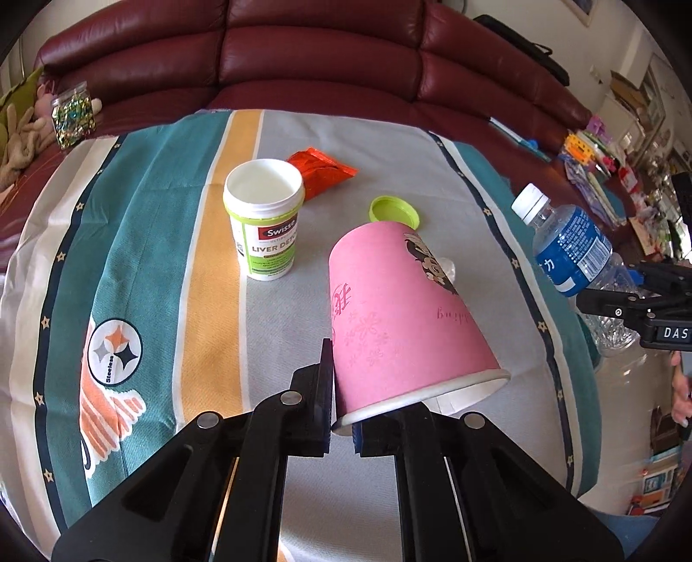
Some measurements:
<question>How long would a straight line from point (235, 84) to point (174, 336) be? Measure in centimetres. Just the number.</question>
<answer>80.6</answer>
<question>How long would a straight line from point (166, 241) to point (352, 274) be? Measure in centimetres. Just the number.</question>
<answer>20.8</answer>
<question>How long would a straight line from point (157, 107) to point (303, 68) be? Measure in centimetres. Just the number.</question>
<answer>46.6</answer>
<question>Depth reading at point (352, 274)? Measure in centimetres. Just the number.</question>
<answer>11.0</answer>
<question>Depth estimate for point (492, 267), please. Measure in centimetres. Just the number.</question>
<answer>28.1</answer>
<question>Depth to point (166, 241), please. Measure in centimetres. Just the number.</question>
<answer>21.9</answer>
